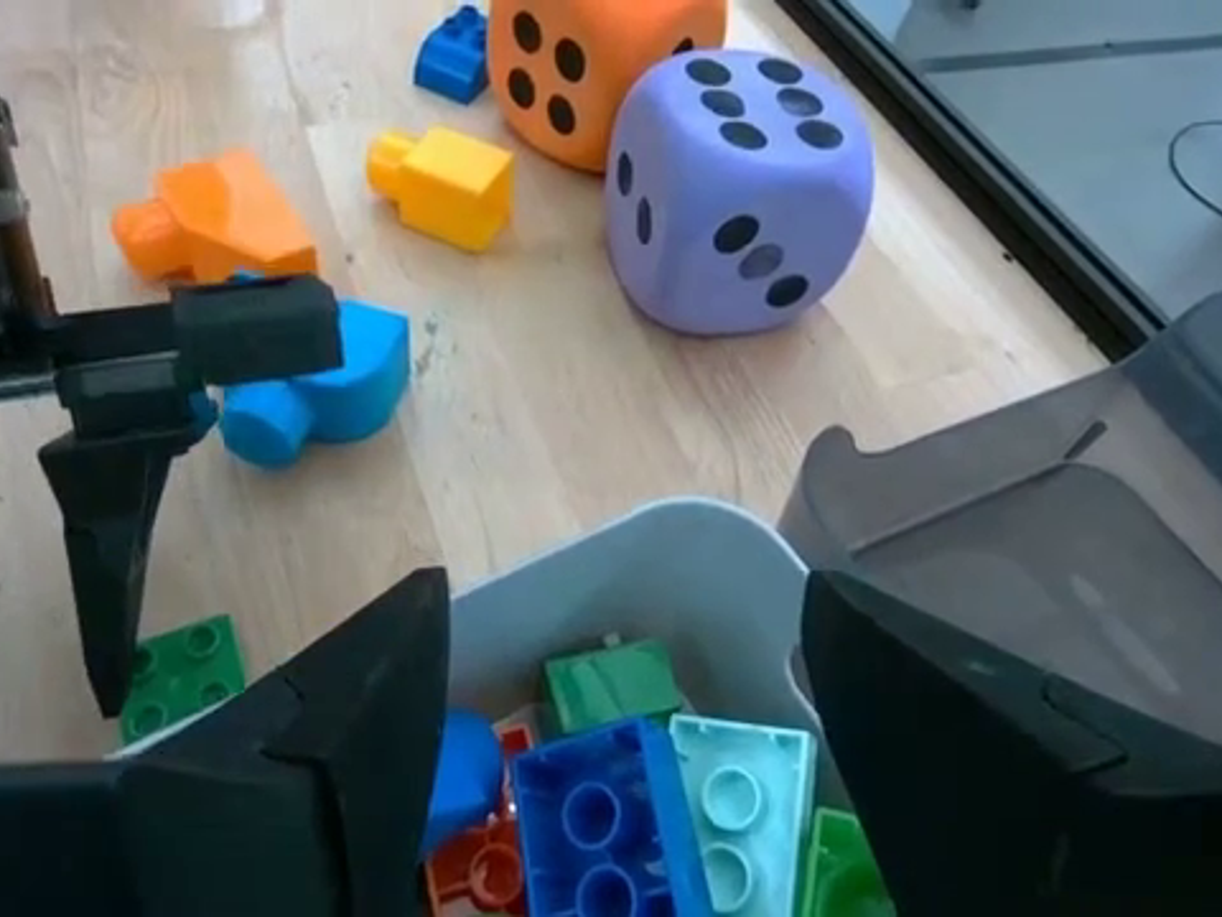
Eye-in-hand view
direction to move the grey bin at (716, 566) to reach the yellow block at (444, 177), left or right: left
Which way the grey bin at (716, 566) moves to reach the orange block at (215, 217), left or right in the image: left.
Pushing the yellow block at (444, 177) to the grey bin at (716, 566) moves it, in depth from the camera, closer
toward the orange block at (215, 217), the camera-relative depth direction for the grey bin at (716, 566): farther
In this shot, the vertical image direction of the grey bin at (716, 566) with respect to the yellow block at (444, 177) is down.
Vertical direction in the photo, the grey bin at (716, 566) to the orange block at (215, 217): up.
